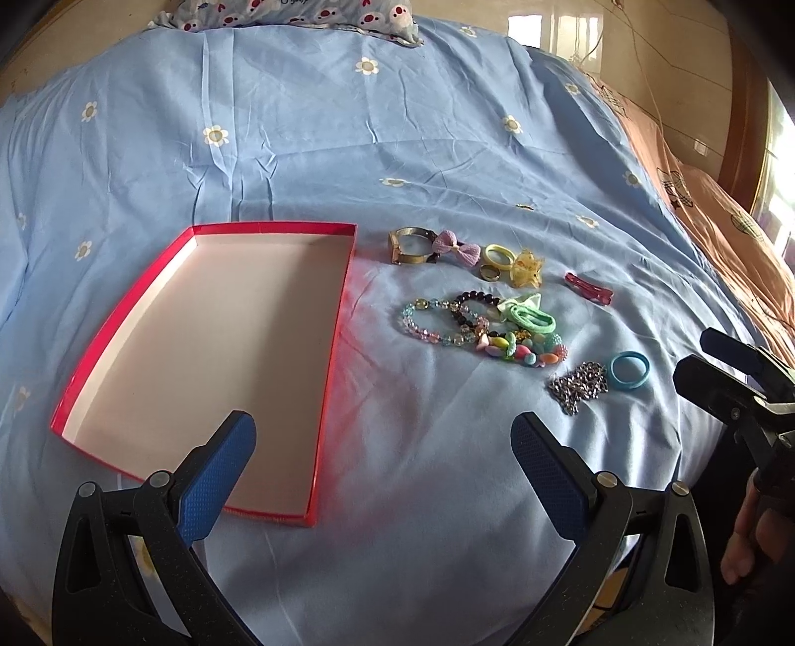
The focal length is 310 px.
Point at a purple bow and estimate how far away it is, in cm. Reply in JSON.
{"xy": [445, 243], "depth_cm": 30.3}
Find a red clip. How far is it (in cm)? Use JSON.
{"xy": [600, 294], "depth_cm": 25.8}
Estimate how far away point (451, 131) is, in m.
0.506
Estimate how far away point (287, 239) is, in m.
0.327
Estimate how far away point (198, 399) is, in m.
0.183
